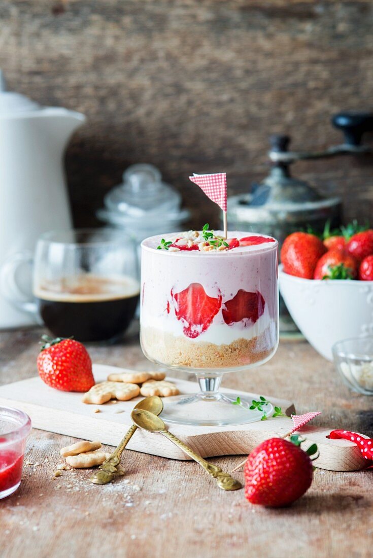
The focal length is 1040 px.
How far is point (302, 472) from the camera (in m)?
0.58
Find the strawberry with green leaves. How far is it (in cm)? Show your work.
Pixel: (278, 472)
Edges: (248, 500), (313, 444)
Apparent size = √((313 − 248)² + (500 − 444)²) = 86 px
Physical size ≈ 4.8 cm
Distance = focal length × physical size ÷ apparent size = 1040 × 4.8 ÷ 86 = 58.0 cm
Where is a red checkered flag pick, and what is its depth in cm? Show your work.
Pixel: (214, 190)
Edges: (206, 174), (226, 237)
Apparent size = √((226 − 206)² + (237 − 174)²) = 66 px
Physical size ≈ 4.2 cm
Distance = focal length × physical size ÷ apparent size = 1040 × 4.2 ÷ 66 = 66.2 cm
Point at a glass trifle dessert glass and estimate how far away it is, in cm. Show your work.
Pixel: (209, 316)
Edges: (205, 226), (212, 423)
Apparent size = √((212 − 205)² + (423 − 226)²) = 197 px
Physical size ≈ 12.5 cm
Distance = focal length × physical size ÷ apparent size = 1040 × 12.5 ÷ 197 = 66.0 cm
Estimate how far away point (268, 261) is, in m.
0.66
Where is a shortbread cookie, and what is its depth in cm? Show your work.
Pixel: (110, 392)
Edges: (82, 396), (139, 388)
Apparent size = √((139 − 82)² + (396 − 388)²) = 58 px
Physical size ≈ 3.9 cm
Distance = focal length × physical size ÷ apparent size = 1040 × 3.9 ÷ 58 = 69.9 cm
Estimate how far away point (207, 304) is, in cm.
64.8
